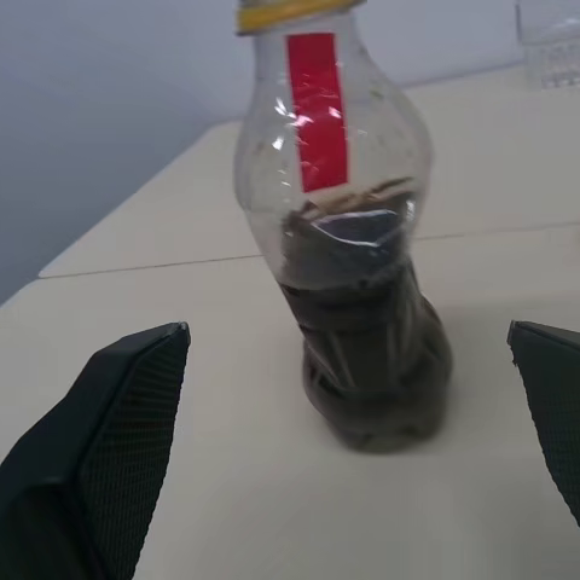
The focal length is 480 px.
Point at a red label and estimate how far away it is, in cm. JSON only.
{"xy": [322, 129], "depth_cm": 13.1}
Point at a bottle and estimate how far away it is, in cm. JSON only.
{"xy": [549, 36], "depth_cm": 46.9}
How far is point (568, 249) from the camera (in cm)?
26.3
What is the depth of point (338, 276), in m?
0.14
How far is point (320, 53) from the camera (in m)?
0.12
